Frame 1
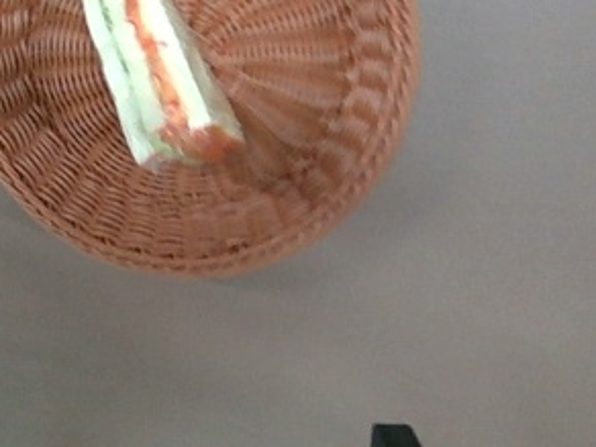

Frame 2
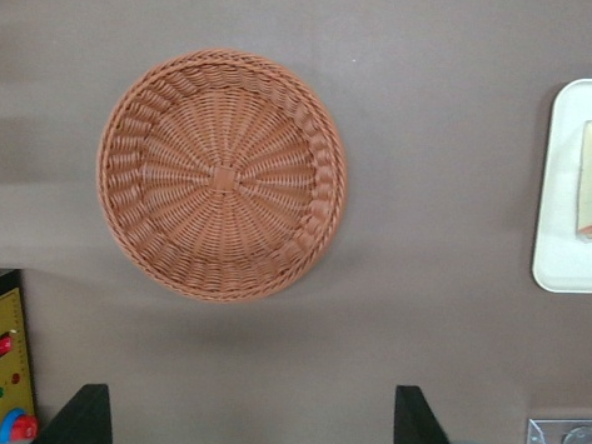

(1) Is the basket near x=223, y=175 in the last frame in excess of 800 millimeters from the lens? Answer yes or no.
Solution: No.
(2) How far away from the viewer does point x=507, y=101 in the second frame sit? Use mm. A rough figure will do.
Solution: 596
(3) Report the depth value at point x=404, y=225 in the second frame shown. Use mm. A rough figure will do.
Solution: 624
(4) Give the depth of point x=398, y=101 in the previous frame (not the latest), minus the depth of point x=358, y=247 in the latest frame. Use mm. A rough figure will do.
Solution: -127
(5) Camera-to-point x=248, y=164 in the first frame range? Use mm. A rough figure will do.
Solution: 557
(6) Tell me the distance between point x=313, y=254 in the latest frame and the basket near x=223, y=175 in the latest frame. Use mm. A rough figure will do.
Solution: 151
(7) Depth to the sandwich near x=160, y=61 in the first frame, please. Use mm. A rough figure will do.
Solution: 451
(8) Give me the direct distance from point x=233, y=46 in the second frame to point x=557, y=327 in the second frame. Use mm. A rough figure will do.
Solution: 553
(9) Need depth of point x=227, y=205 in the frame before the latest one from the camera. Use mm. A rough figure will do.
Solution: 558
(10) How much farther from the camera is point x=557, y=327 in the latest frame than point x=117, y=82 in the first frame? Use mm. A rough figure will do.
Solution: 180
